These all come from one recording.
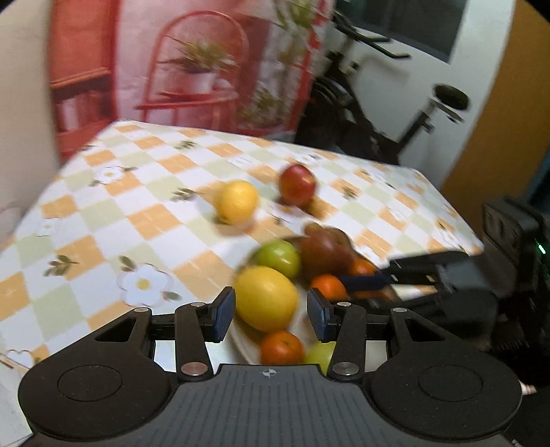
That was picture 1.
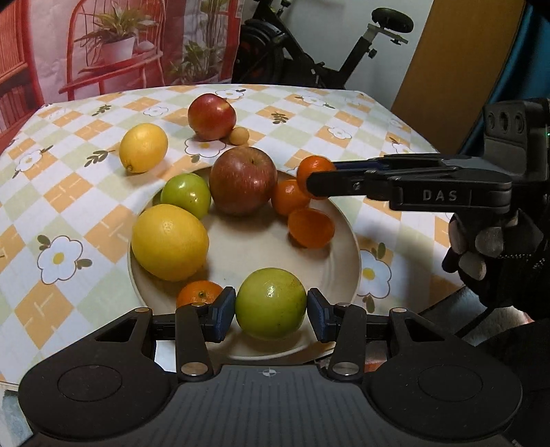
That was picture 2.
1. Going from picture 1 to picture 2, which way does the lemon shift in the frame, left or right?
Left.
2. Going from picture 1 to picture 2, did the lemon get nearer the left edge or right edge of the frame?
Left edge.
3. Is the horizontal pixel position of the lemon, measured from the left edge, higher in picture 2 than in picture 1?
No.
